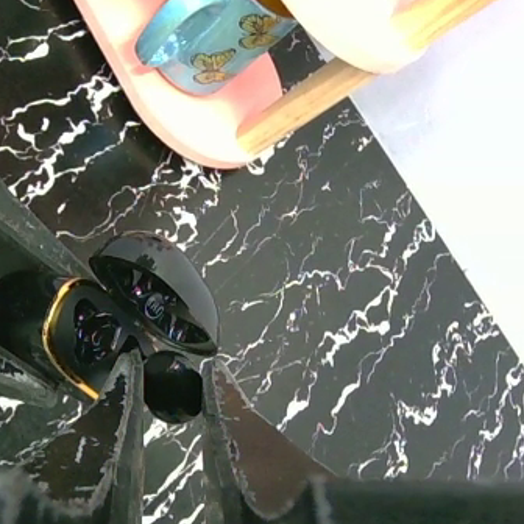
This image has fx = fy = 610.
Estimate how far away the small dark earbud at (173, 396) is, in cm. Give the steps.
Real size ≈ 1.7 cm
Opposite edges: (173, 351), (173, 423)
Size in pixels = 423 - 351 = 72 px
Depth = focal length * real size / size in pixels = 610 * 1.7 / 72 = 14.4 cm
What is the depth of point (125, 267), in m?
0.144
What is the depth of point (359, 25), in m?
0.398
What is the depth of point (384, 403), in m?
0.610
